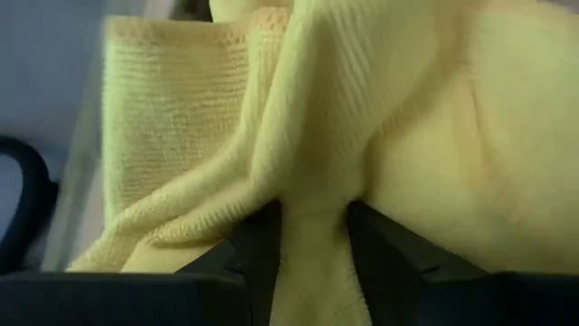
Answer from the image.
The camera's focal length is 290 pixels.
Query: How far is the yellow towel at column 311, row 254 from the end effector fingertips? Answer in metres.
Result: 0.015 m.
